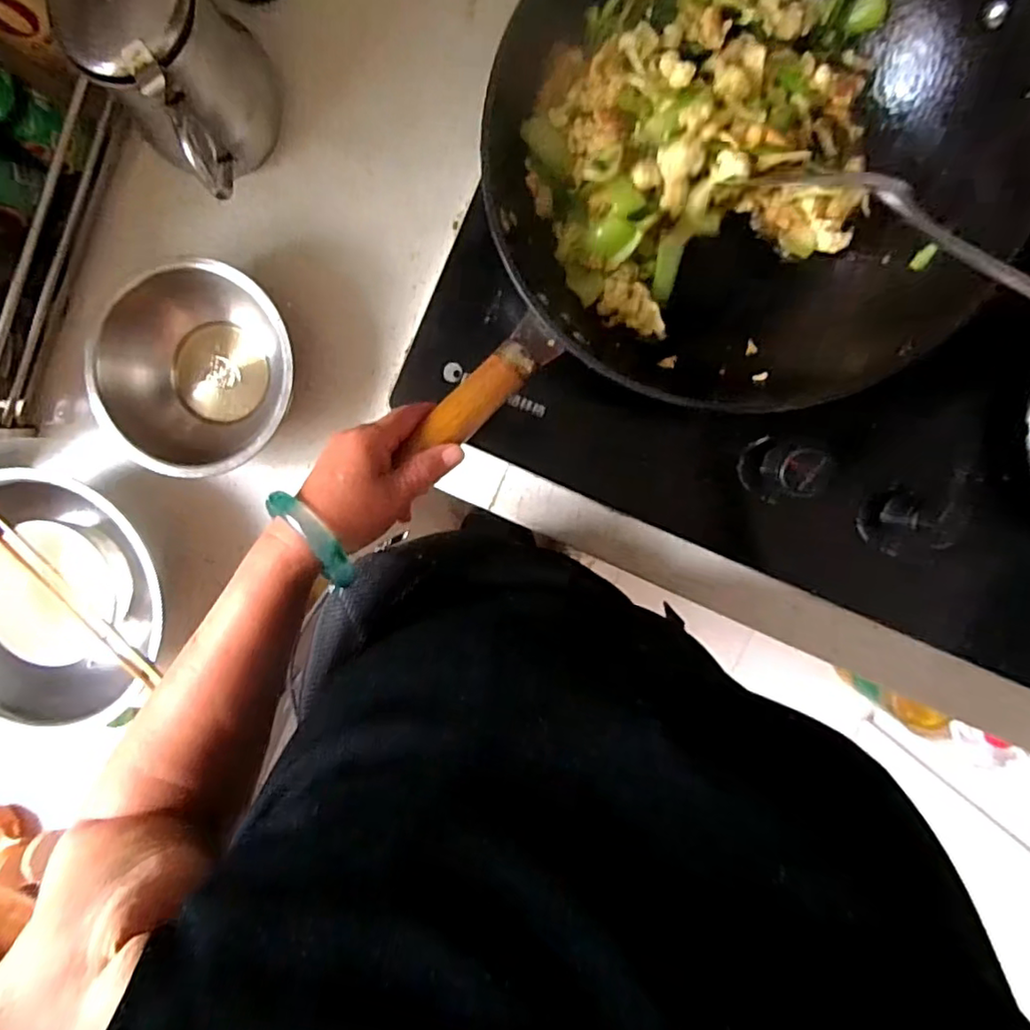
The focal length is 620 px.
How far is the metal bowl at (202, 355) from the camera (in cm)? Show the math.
Edges: (188, 260), (188, 479)
True size: about 19.0 cm
Size in the image = 479 - 260 = 219 px
Depth = focal length * true size / size in the image = 620 * 19.0 / 219 = 53.8 cm
